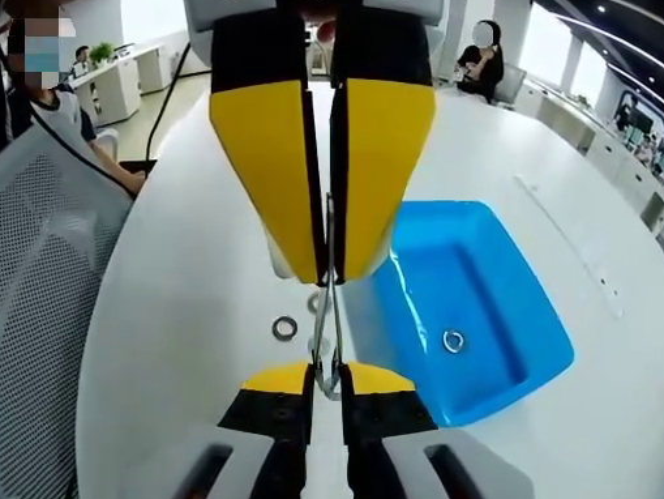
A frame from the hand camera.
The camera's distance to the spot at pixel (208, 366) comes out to 17 centimeters.
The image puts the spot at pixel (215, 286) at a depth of 21 centimeters.
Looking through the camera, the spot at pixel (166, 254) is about 22 centimeters away.
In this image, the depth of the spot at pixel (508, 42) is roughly 247 centimeters.
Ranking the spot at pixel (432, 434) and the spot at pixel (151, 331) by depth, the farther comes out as the spot at pixel (151, 331).
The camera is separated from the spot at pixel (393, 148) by 6 centimeters.
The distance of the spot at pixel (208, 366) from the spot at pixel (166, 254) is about 12 centimeters.
